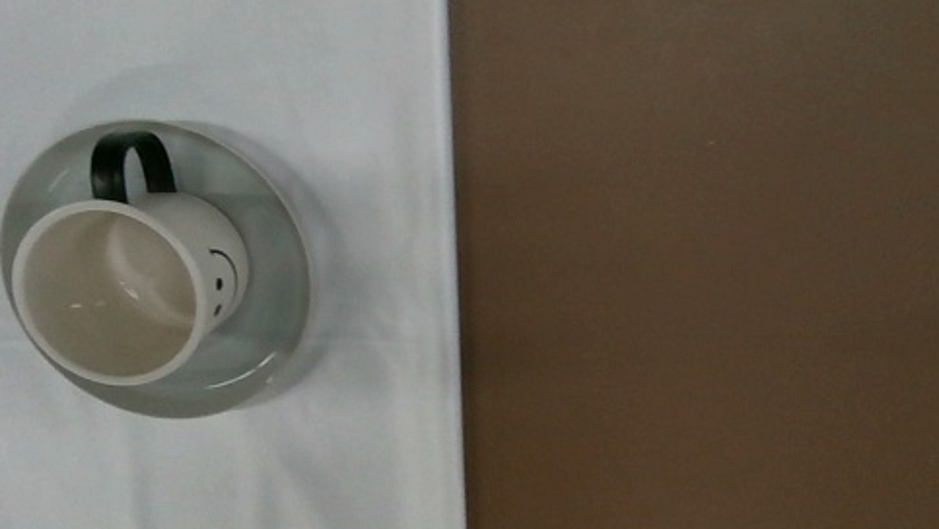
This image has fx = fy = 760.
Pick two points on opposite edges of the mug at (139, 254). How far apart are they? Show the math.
True size ≈ 11.2 cm
Endpoints: (46, 353), (195, 196)
Size in the image = √((195 - 46)² + (353 - 196)²) = 216 px
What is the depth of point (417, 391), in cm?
49.1
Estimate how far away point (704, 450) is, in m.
0.51
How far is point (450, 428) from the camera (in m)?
0.50
